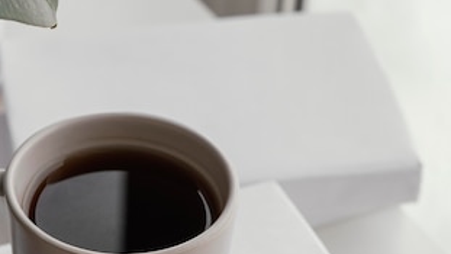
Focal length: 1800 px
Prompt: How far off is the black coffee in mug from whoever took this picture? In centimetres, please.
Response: Around 67.9 cm.

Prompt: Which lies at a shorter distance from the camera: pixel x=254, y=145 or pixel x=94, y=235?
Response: Pixel x=94, y=235.

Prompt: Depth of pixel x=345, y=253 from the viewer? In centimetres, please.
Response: Around 86.6 cm.

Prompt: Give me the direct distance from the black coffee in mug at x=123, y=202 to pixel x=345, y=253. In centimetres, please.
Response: Around 21.6 cm.

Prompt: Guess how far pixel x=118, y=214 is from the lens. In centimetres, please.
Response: Around 67.3 cm.

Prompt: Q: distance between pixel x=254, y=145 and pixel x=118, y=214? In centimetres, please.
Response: Around 18.6 cm.

